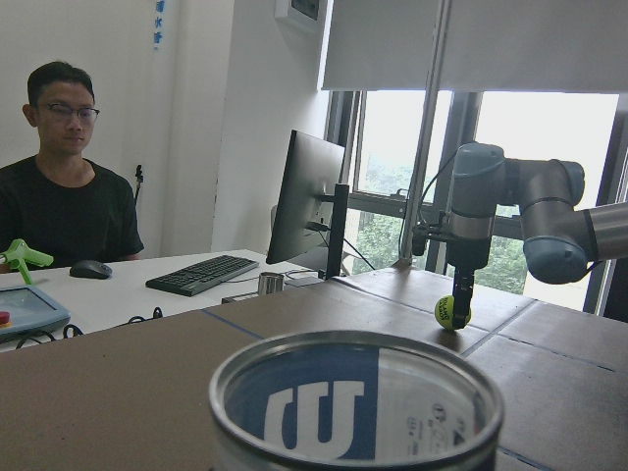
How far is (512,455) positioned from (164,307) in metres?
0.83

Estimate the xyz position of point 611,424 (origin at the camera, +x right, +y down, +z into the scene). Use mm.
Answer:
(381, 239, 581)

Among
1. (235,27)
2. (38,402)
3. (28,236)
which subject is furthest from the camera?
(235,27)

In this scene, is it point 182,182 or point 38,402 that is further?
point 182,182

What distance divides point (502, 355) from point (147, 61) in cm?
240.9

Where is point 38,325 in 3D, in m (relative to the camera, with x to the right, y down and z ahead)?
(-0.513, 0.162, 0.847)

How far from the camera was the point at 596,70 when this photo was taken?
6.754 ft

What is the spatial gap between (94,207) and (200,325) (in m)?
0.89

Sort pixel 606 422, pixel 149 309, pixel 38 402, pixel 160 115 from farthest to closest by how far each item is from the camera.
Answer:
pixel 160 115 → pixel 149 309 → pixel 606 422 → pixel 38 402

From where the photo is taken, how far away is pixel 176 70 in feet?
8.36

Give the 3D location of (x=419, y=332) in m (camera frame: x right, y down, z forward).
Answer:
(0.193, 0.173, 0.841)

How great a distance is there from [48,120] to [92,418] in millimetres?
1113

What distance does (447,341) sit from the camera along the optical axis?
0.81m

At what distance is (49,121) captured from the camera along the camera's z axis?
4.232 ft

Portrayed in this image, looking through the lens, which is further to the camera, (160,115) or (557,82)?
(160,115)

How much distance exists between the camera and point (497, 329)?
92.2 cm

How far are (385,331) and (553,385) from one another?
275 mm

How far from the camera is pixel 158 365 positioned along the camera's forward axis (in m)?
0.58

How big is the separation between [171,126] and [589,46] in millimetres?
2149

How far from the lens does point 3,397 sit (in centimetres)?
47.3

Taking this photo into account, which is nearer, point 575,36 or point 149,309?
point 149,309

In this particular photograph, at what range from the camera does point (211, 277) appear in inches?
52.76

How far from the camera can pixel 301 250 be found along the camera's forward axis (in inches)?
49.26
